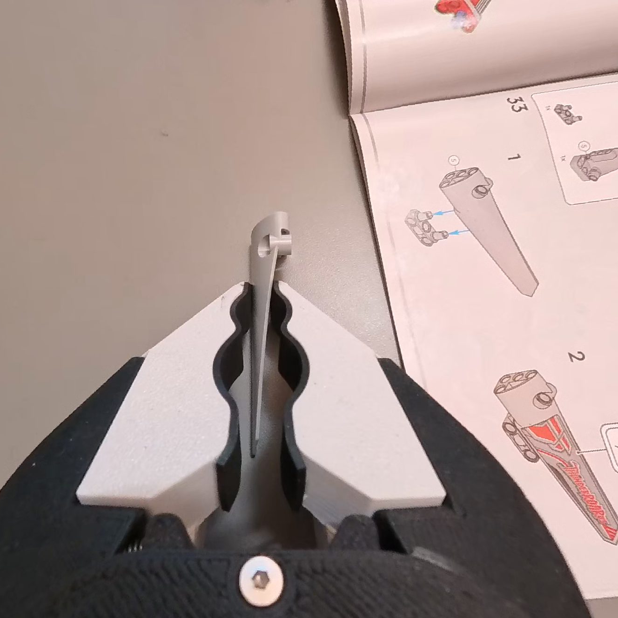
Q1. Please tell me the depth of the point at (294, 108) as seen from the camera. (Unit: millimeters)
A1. 183

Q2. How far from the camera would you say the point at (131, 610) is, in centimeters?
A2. 4.3

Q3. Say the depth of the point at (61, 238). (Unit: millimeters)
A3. 158

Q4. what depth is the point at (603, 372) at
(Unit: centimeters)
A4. 15.0

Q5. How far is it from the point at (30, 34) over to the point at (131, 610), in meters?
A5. 0.276

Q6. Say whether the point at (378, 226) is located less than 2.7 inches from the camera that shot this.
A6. no

